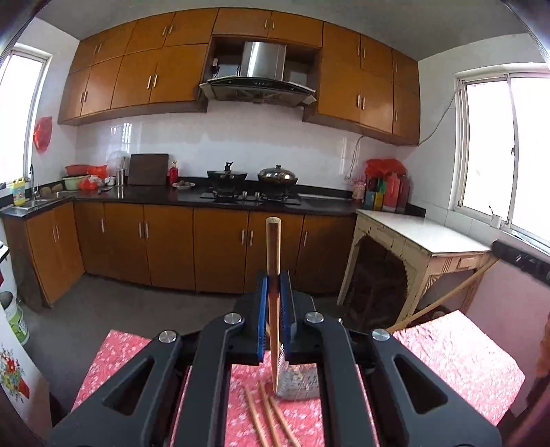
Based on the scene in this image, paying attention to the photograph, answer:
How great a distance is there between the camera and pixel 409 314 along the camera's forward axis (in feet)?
2.638

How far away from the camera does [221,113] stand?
1.640m

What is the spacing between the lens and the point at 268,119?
171.0cm

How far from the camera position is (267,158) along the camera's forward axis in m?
1.804

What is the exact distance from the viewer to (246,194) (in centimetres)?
148.6

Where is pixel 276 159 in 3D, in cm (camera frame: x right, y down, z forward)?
(2.3, -57.0, 181.8)

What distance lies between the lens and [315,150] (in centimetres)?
184.4

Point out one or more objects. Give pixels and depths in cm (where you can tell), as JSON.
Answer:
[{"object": "long wooden rod", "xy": [443, 299]}, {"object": "flat wooden stick", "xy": [273, 248], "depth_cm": 10.6}]

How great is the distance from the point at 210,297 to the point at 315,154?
151.5cm

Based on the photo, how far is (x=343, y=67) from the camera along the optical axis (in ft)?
4.294

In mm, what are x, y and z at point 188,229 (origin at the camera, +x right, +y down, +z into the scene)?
(-567, 40, 1332)

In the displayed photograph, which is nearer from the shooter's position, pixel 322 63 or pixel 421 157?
pixel 322 63

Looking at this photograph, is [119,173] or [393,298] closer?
[393,298]

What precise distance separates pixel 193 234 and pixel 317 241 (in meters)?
0.858

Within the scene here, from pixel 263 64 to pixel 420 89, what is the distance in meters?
1.549

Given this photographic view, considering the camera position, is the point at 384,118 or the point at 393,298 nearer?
the point at 393,298

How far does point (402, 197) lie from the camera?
5.608ft

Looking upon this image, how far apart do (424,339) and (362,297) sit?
874 millimetres
